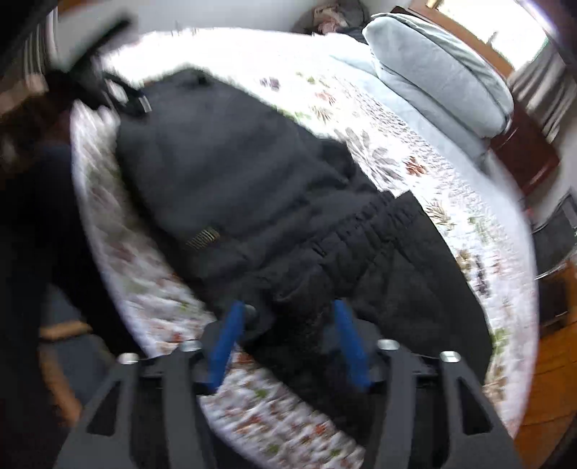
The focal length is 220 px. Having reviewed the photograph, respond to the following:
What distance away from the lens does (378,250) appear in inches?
6.98

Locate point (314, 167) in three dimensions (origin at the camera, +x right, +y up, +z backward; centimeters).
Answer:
(2.8, 8.3, -22.4)

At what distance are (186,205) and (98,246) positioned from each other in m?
0.12

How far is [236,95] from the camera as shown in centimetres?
24.7

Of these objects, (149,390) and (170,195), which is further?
(170,195)

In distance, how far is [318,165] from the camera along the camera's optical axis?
22.8 cm

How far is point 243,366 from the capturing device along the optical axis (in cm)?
16.2

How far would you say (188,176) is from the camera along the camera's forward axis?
0.18 m

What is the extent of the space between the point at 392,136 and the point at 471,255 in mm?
348

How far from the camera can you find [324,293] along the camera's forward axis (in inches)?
6.00

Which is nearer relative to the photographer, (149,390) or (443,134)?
(149,390)

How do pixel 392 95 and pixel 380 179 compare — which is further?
pixel 392 95

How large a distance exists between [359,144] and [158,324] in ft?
1.41

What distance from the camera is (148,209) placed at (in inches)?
6.56

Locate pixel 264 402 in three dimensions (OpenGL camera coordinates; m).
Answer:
(-0.020, -0.133, -0.152)

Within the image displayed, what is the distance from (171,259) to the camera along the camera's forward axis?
0.575 feet

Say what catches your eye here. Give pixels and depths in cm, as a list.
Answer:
- waistband (360, 231): 17.9 cm

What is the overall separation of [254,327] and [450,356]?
122 mm
